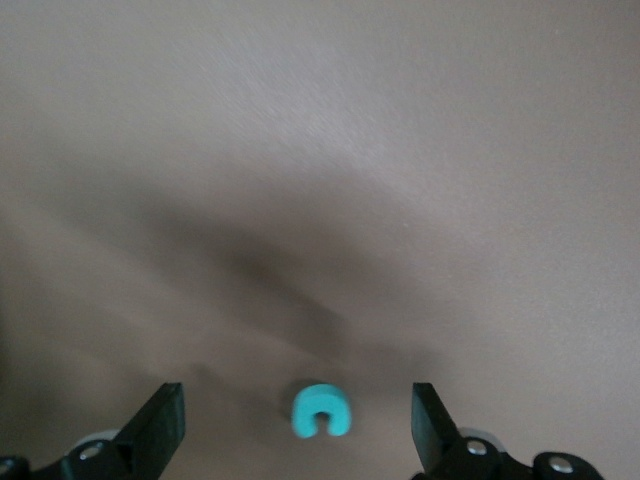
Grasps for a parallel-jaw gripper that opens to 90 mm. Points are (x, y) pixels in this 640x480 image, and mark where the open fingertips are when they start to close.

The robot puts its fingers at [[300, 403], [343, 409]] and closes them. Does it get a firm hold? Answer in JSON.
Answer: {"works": false, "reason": "too_narrow"}

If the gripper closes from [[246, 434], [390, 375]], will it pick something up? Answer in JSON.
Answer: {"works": true}

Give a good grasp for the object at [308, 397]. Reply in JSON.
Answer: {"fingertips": [[319, 366], [321, 448]]}

